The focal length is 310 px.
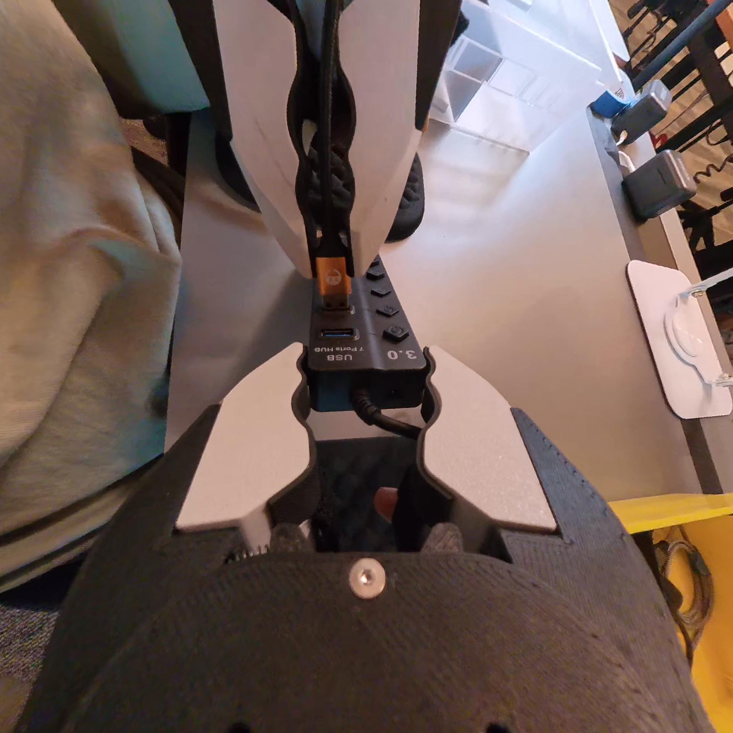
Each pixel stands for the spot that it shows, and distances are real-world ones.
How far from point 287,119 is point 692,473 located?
0.541 metres

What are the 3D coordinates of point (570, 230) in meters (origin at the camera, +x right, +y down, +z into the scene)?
(0.266, -0.177, 0.401)

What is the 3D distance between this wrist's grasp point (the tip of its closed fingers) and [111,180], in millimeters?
177

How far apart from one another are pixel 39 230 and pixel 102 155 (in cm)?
6.3

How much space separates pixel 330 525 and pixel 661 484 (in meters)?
0.387

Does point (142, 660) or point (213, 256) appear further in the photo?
point (213, 256)

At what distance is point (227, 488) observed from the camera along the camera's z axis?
68 mm

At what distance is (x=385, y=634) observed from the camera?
0.144 ft

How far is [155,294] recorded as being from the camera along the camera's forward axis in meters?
0.182

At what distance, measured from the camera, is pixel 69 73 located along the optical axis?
0.505 ft

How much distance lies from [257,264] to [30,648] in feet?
3.271

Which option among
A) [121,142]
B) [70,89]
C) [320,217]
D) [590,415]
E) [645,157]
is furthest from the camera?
[645,157]

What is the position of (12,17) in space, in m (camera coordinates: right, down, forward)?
(-0.145, -0.143, 0.126)

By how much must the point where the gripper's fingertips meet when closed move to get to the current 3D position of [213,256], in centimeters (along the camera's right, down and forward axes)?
(-11.0, -7.1, 7.6)

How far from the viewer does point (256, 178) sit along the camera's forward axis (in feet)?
0.379

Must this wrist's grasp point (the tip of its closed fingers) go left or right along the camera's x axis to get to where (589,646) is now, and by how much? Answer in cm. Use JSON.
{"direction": "right", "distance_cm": 3.2}

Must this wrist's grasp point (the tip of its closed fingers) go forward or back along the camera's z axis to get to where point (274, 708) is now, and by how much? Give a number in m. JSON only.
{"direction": "back", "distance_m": 0.107}

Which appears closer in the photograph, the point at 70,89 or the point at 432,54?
the point at 432,54

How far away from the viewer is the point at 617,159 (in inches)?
19.91

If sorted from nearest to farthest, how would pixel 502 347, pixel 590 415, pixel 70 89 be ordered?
pixel 70 89 → pixel 502 347 → pixel 590 415

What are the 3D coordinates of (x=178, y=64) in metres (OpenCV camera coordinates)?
(-0.126, -0.203, 0.206)

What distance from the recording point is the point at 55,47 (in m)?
0.145

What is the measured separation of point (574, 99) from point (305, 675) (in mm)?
509

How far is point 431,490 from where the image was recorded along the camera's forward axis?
7.0 centimetres

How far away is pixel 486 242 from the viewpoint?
0.336 metres

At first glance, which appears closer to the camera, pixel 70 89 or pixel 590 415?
pixel 70 89

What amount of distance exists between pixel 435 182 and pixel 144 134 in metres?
0.265
